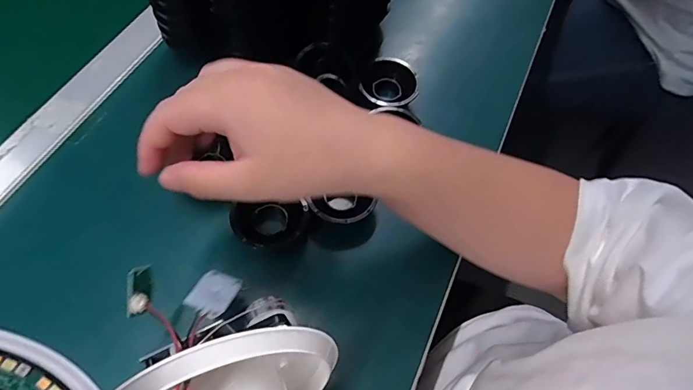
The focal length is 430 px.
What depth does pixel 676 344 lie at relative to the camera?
0.21 m

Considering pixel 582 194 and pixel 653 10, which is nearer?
pixel 582 194

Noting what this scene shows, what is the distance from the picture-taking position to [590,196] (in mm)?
292

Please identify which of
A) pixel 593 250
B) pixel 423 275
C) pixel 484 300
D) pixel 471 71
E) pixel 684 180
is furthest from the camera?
pixel 684 180

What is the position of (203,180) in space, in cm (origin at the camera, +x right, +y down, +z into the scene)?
(-7.6, -0.8, 23.2)

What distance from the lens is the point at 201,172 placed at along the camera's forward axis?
0.765 ft

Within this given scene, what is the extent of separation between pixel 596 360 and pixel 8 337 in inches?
10.36

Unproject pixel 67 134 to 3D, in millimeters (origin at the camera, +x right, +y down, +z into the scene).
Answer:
(-245, -53, 381)

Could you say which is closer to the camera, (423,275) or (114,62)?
(423,275)

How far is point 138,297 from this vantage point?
0.27m

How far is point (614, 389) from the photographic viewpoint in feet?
0.69

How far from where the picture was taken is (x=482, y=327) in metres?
0.44

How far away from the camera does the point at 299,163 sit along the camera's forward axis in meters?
0.23

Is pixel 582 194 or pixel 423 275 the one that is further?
pixel 423 275

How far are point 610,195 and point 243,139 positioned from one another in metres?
0.24

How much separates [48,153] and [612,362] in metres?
0.44

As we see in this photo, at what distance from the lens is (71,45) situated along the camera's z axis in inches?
26.65

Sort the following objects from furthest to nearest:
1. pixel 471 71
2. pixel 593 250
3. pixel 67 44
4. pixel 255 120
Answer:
pixel 471 71 > pixel 67 44 > pixel 593 250 > pixel 255 120

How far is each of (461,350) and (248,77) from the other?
1.060 ft

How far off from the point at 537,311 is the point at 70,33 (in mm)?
759

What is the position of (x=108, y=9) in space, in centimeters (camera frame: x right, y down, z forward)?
(-36.5, -28.5, 66.6)

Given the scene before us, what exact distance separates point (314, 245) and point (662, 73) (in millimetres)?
698

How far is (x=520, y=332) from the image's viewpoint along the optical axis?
428 millimetres
